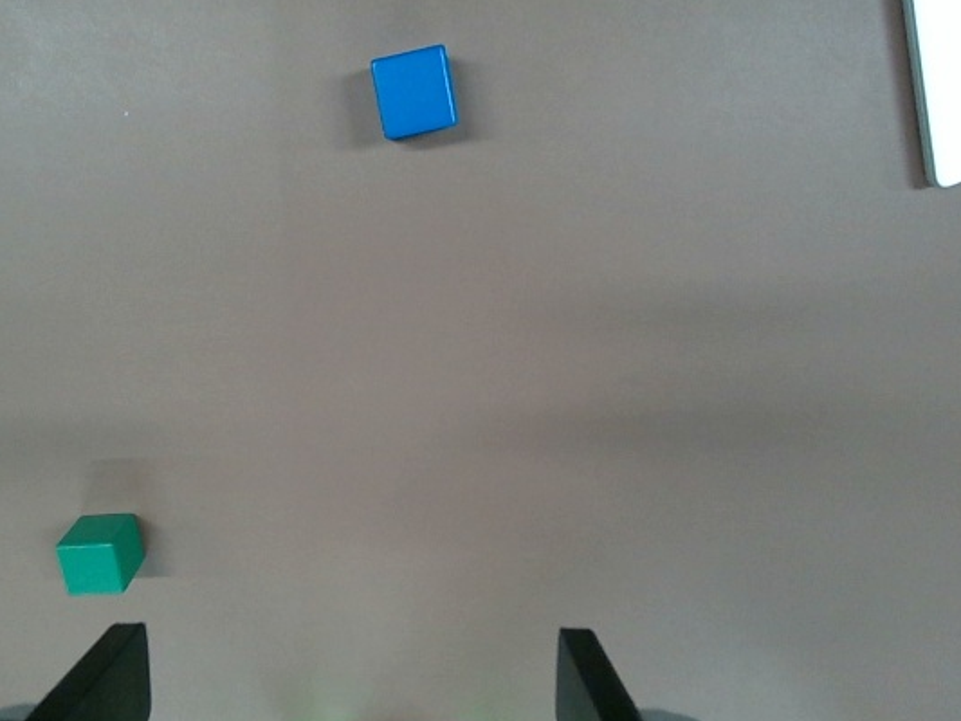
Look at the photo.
(1) Is the blue block @ (411, 82) sitting left or right of the fingertips?
Solution: Going by the photo, right.
(2) how far is the blue block @ (411, 82) in front of gripper along the direction its pointing
Solution: 31.5 cm in the pointing direction.
(3) I'm the arm. In my wrist camera, how far is the blue block @ (411, 82) above or below where I'm pointing?
Solution: 22.6 cm up relative to the gripper axis.
